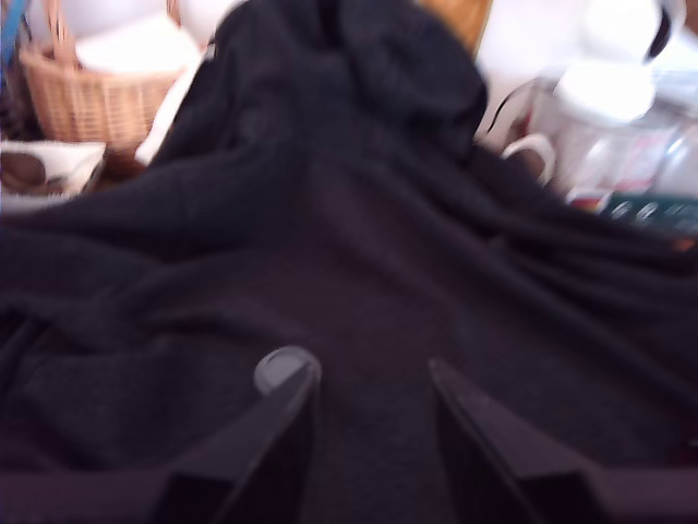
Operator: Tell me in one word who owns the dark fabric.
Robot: Unknown
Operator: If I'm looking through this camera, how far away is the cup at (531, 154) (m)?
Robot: 0.51
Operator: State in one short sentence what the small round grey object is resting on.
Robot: The small round grey object is resting on the dark cloth.
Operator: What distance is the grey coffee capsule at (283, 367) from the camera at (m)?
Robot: 0.27
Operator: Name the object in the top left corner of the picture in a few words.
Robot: A woven wicker basket.
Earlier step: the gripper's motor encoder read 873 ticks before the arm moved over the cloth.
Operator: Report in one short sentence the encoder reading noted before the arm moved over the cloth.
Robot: The encoder reading was 873 ticks.
